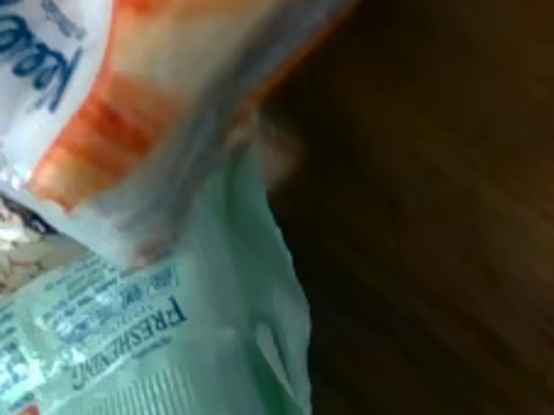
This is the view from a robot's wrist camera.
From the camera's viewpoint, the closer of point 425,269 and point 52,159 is point 52,159.
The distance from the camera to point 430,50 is 12 cm.
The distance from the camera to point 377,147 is 12 cm.
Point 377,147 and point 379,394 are 4 cm apart.
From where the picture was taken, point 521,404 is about 11 cm away.
